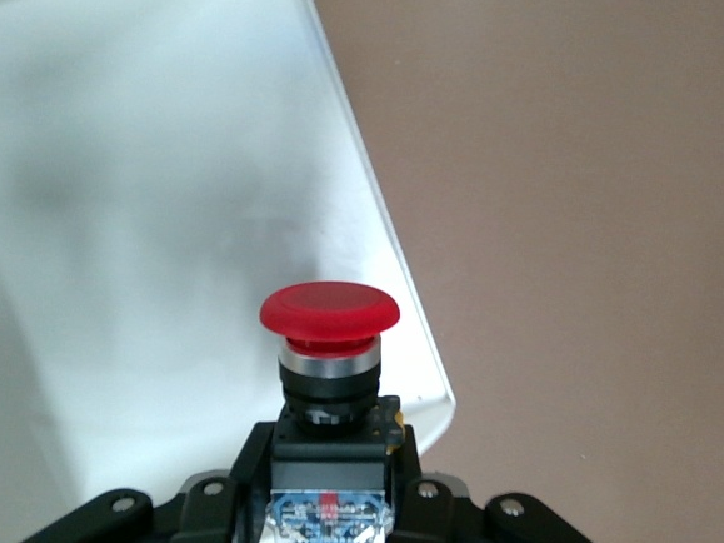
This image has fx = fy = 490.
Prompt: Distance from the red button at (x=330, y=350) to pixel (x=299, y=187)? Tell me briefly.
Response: Pixel (x=299, y=187) and the red button at (x=330, y=350) sit about 14.7 centimetres from each other.

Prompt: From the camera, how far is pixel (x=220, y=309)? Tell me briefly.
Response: The distance from the camera to pixel (x=220, y=309) is 25.9 centimetres.

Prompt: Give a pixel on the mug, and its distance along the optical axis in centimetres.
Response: This image doesn't seem to have a mug in it.

